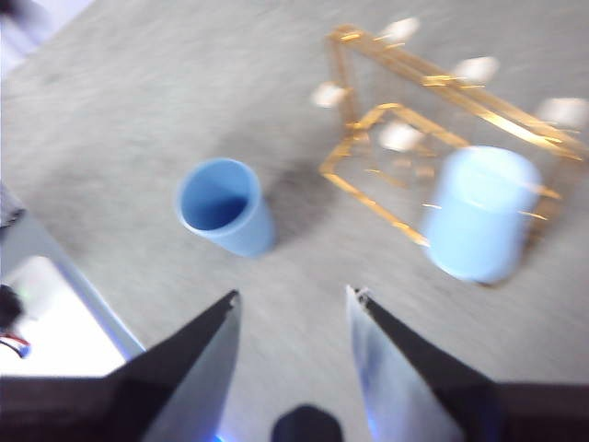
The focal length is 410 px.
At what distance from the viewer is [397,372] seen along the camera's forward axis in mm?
91

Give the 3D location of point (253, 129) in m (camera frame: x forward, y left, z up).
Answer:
(0.558, 0.065, 0.122)

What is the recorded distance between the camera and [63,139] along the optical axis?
0.623 metres

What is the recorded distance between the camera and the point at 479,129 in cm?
49.0

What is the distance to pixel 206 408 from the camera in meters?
0.095

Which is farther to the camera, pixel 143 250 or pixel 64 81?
pixel 64 81

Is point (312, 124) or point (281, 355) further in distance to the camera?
point (312, 124)

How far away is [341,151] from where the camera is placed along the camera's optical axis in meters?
0.515

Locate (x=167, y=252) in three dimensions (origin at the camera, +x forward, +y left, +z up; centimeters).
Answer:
(50.7, 16.4, -4.0)

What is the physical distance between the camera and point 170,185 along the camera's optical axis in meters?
0.547

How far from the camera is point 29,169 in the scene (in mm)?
612

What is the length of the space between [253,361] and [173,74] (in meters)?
0.443

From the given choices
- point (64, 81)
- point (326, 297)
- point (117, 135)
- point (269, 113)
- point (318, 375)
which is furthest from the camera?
point (64, 81)

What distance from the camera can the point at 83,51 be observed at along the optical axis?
2.294ft

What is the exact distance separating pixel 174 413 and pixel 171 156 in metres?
0.530

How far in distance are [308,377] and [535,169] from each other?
33.0 centimetres

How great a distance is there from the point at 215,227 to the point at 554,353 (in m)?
0.358
